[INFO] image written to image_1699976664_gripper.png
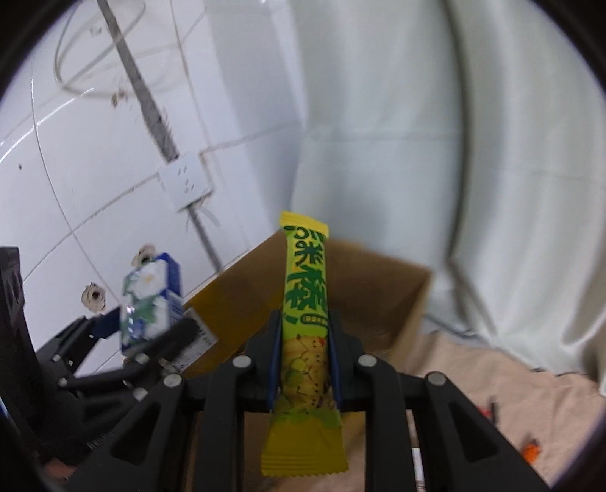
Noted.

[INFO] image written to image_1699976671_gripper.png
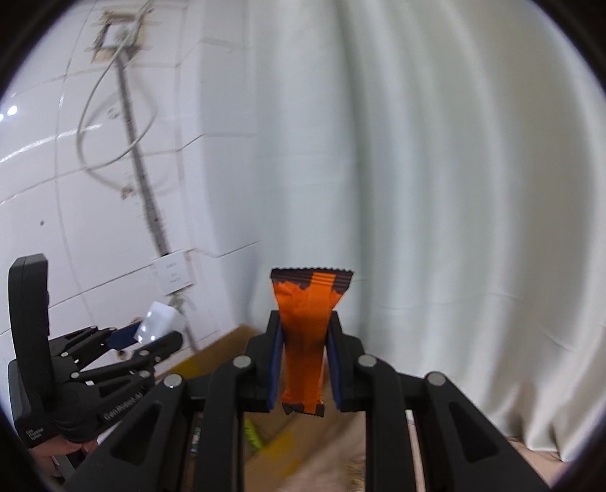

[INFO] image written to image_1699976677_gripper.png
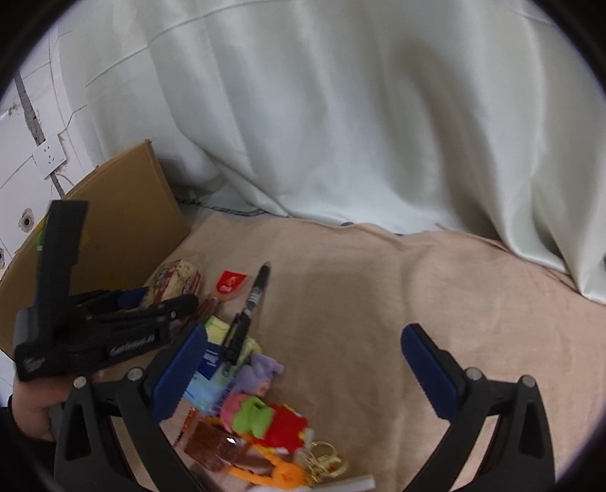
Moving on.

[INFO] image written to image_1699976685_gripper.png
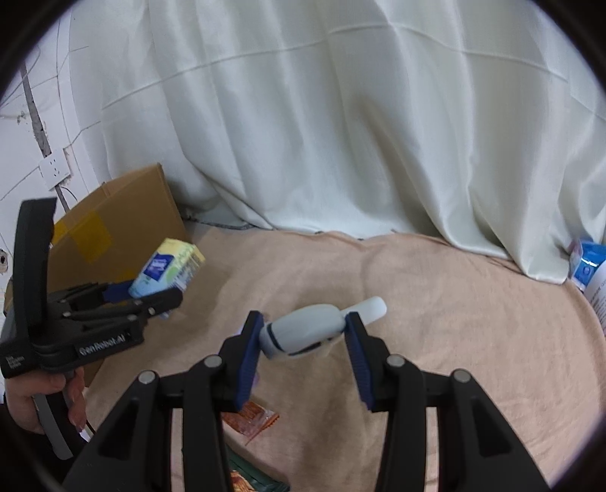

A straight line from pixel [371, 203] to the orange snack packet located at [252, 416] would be 33.0 cm long.
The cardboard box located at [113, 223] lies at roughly 23.5 cm from the camera.
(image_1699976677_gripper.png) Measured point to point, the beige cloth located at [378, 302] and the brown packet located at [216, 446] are 17.9 cm apart.
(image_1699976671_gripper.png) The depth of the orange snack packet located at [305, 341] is 10.4 cm.
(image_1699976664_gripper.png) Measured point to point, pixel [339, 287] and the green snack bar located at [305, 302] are 26.2 cm apart.
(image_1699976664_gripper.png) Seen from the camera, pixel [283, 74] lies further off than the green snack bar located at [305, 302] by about 16.9 cm.
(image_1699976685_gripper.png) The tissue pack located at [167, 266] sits 18.1 cm from the camera.
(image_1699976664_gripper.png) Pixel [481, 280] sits 21.9 cm from the camera.
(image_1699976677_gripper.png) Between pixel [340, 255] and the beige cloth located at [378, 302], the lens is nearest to the beige cloth located at [378, 302].
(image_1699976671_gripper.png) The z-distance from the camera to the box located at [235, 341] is 45.0 cm.
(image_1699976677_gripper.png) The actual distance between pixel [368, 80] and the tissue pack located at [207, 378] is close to 30.8 cm.
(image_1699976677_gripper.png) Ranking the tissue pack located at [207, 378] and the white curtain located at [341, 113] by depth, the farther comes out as the white curtain.
